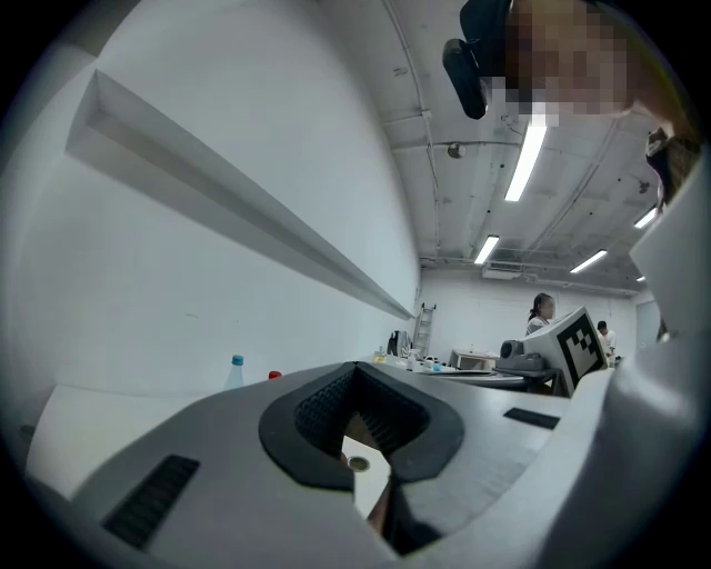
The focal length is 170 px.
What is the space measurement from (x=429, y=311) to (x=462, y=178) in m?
3.30

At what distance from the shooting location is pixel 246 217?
0.54 meters

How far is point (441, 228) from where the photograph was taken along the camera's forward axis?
3.00 m

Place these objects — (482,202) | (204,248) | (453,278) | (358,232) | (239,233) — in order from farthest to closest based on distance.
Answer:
(453,278)
(482,202)
(358,232)
(239,233)
(204,248)

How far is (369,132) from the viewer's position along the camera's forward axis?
1.07m

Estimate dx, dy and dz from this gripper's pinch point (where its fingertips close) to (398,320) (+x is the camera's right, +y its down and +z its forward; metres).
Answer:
(0.819, 0.684, 2.954)

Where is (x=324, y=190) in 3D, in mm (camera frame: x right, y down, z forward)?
(-134, -415, 701)

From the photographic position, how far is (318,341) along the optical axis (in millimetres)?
996

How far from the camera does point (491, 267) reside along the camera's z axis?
3.34 metres

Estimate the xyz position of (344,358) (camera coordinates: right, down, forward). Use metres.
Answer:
(-0.080, 0.640, 1.320)

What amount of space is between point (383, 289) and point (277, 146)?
1349mm

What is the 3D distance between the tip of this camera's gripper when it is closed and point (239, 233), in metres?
0.64

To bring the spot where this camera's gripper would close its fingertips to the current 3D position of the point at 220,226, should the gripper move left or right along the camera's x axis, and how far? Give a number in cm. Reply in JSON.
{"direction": "left", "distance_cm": 46.3}

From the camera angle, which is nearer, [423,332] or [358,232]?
[358,232]

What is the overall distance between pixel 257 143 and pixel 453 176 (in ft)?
8.05

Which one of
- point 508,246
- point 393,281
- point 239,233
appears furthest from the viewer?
point 508,246

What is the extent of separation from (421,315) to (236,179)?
4.62 meters

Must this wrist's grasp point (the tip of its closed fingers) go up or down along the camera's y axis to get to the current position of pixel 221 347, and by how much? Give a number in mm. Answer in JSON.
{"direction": "down", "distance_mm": 182}

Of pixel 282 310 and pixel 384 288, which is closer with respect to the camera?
pixel 282 310

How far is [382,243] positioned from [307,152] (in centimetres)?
100.0

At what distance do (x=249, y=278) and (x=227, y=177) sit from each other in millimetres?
365

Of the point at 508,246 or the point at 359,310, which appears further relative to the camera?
the point at 508,246

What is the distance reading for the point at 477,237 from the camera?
2934mm

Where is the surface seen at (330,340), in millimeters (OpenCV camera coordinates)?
(-167, 411, 1122)

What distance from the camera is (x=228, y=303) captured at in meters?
0.51

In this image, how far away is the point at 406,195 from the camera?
2.32 m

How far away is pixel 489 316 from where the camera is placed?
3.52 m
